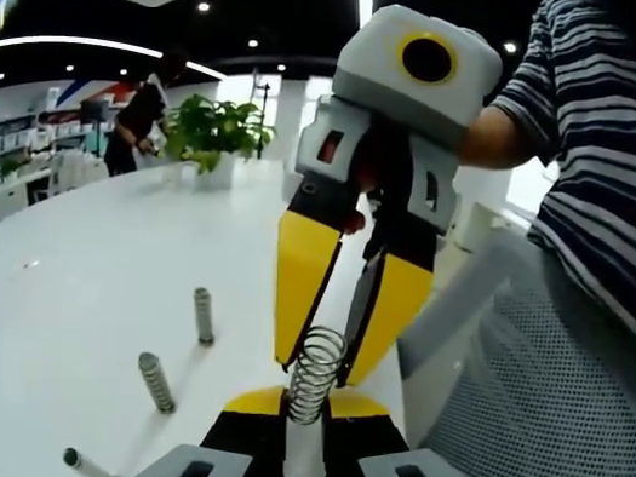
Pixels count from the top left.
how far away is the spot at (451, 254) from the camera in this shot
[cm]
I'd say 297.8 cm.
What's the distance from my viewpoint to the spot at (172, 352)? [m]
That's 0.187 m.
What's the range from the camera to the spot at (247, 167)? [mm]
I'd estimate 1355 mm.
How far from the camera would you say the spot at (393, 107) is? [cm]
Roughly 11.9 cm from the viewpoint.
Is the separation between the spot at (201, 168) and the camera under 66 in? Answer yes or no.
yes
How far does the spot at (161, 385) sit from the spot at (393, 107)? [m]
Estimated: 0.217 m.
